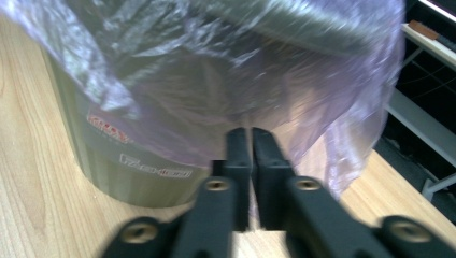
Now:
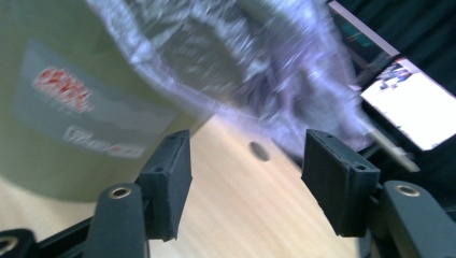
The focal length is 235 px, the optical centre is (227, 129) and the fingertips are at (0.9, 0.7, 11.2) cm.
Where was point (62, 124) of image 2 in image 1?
[115, 151]
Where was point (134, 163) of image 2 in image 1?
[187, 181]
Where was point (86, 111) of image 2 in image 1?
[129, 142]
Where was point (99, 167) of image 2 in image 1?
[155, 183]
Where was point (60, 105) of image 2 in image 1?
[109, 137]
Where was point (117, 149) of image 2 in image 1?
[165, 172]
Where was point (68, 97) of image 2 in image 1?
[112, 131]
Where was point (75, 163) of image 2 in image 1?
[134, 180]
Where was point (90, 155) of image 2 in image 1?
[145, 175]
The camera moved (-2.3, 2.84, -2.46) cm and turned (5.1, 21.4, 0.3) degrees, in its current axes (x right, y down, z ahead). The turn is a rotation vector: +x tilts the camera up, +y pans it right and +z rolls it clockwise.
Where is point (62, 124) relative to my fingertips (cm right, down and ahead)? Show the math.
Same point in image 1: (115, 151)
Lens distortion: small
Without the rotation = (115, 151) rotated by (-5.1, -21.4, -0.3) degrees = (-27, 184)
Parallax in x = -27 − 62 = -89 px
Pixels from centre = -27 − 227 = -254 px
Depth = (focal length × move right − pixels from centre × move ahead) / parallax = (235 × (-2.3) − (-254) × (-2.46)) / (-89) = (-540.5 − 624.84) / (-89) = -1165.34 / (-89) = 13.1 cm
Right of the camera = (x − centre x) × depth / focal length = (62 − 227) × 13.1 / 235 = -9.2 cm
Down from the camera = (y − centre y) × depth / focal length = (124 − 129) × 13.1 / 235 = -0.3 cm
Offset = (right, down, depth) − fingertips = (-9.2, -0.3, 13.1) − (0.9, 0.7, 11.2) = (-10.1, -1.0, 1.9) cm
Would closing now pinch that exact spot? no
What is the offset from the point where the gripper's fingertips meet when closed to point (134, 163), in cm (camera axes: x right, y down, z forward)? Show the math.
Same point in image 1: (187, 181)
Lens distortion: small
Without the rotation = (187, 181) rotated by (-5.1, -21.4, -0.3) degrees = (83, 214)
Parallax in x = 83 − 134 = -51 px
Pixels from centre = 83 − 227 = -144 px
Depth = (focal length × move right − pixels from centre × move ahead) / parallax = (235 × (-2.3) − (-144) × (-2.46)) / (-51) = (-540.5 − 354.24) / (-51) = -894.74 / (-51) = 17.5 cm
Right of the camera = (x − centre x) × depth / focal length = (134 − 227) × 17.5 / 235 = -6.9 cm
Down from the camera = (y − centre y) × depth / focal length = (163 − 129) × 17.5 / 235 = 2.5 cm
Offset = (right, down, depth) − fingertips = (-6.9, 2.5, 17.5) − (0.9, 0.7, 11.2) = (-7.8, 1.8, 6.3) cm
Would closing now pinch that exact spot? no
